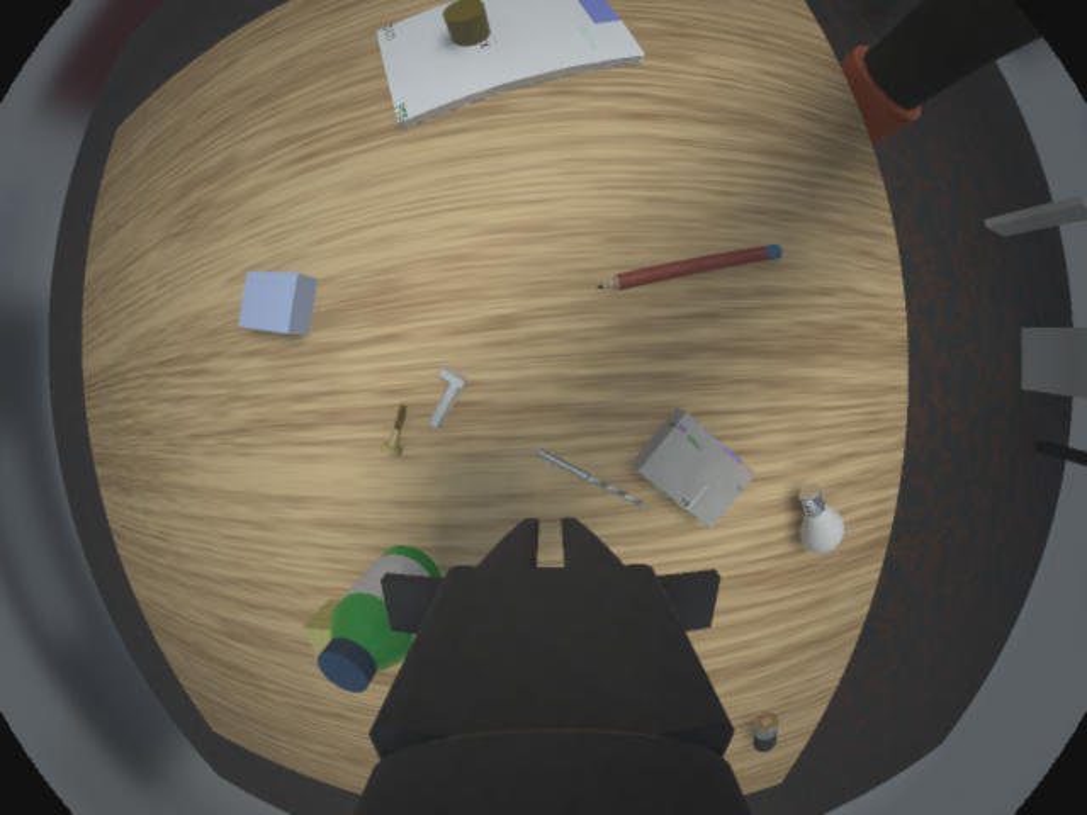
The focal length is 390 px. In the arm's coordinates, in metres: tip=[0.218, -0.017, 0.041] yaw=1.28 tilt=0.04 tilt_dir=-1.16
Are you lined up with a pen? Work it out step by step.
Pen: pixel (692, 267)
Spot straight below the gripper: (553, 476)
Offset right in the image ≈ 0.085 m
Offset up in the image ≈ 0.128 m
Image right, in the arm's axes = (cos(yaw), sin(yaw)) = (cos(1.28), sin(1.28)) = (0.287, 0.958)
Image up, in the arm's axes = (-sin(yaw), cos(yaw)) = (-0.958, 0.287)
Move = offset right · image right + offset up · image up = 0.085 · (0.287, 0.958) + 0.128 · (-0.958, 0.287) = (-0.098, 0.118) m
New position = tip + move = (0.218, -0.017) + (-0.098, 0.118) = (0.120, 0.101) m
Distance to move = √((-0.098)² + 0.118²) = 0.153 m
Lined up (within 0.02 m)? 0.153 ≥ 0.02, so no
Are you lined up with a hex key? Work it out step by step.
Hex key: pixel (447, 396)
Spot straight below the gripper: (553, 476)
Offset right in the image ≈ -0.062 m
Offset up in the image ≈ 0.051 m
Image right, in the arm's axes = (cos(yaw), sin(yaw)) = (cos(1.28), sin(1.28)) = (0.287, 0.958)
Image up, in the arm's axes = (-sin(yaw), cos(yaw)) = (-0.958, 0.287)
Move = offset right · image right + offset up · image up = -0.062 · (0.287, 0.958) + 0.051 · (-0.958, 0.287) = (-0.067, -0.045) m
New position = tip + move = (0.218, -0.017) + (-0.067, -0.045) = (0.151, -0.062) m
Distance to move = √((-0.067)² + (-0.045)²) = 0.081 m
Lined up (within 0.02 m)? 0.081 ≥ 0.02, so no
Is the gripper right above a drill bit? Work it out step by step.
Drill bit: pixel (586, 476)
Spot straight below the gripper: (553, 476)
Offset right in the image ≈ 0.020 m
Offset up in the image ≈ 0.002 m
Image right, in the arm's axes = (cos(yaw), sin(yaw)) = (cos(1.28), sin(1.28)) = (0.287, 0.958)
Image up, in the arm's axes = (-sin(yaw), cos(yaw)) = (-0.958, 0.287)
Move = offset right · image right + offset up · image up = 0.020 · (0.287, 0.958) + 0.002 · (-0.958, 0.287) = (0.004, 0.020) m
New position = tip + move = (0.218, -0.017) + (0.004, 0.020) = (0.222, 0.003) m
Distance to move = √(0.004² + 0.020²) = 0.02040 m
Lined up (within 0.02 m)? 0.02040 ≥ 0.02, so no
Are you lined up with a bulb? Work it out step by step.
Bulb: pixel (819, 522)
Spot straight below the gripper: (553, 476)
Offset right in the image ≈ 0.181 m
Offset up in the image ≈ -0.033 m
Image right, in the arm's axes = (cos(yaw), sin(yaw)) = (cos(1.28), sin(1.28)) = (0.287, 0.958)
Image up, in the arm's axes = (-sin(yaw), cos(yaw)) = (-0.958, 0.287)
Move = offset right · image right + offset up · image up = 0.181 · (0.287, 0.958) + (-0.033) · (-0.958, 0.287) = (0.084, 0.164) m
New position = tip + move = (0.218, -0.017) + (0.084, 0.164) = (0.302, 0.147) m
Distance to move = √(0.084² + 0.164²) = 0.184 m
Lined up (within 0.02 m)? 0.184 ≥ 0.02, so no
